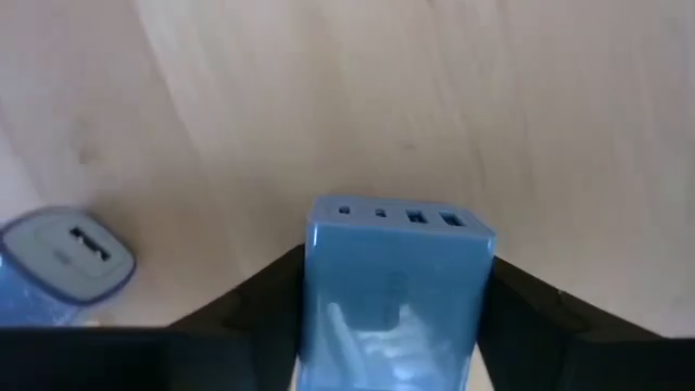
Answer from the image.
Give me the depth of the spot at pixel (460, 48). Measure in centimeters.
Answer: Estimated at 8.5 centimeters.
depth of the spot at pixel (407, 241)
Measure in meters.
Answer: Its depth is about 0.079 meters.
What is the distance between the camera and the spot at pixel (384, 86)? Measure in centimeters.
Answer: Roughly 8.6 centimeters.
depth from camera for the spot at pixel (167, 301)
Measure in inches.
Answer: Looks like 3.9 inches.
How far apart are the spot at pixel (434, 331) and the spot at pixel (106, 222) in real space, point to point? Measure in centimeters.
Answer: Close to 8.8 centimeters.
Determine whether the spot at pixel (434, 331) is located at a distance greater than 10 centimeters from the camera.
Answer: nope
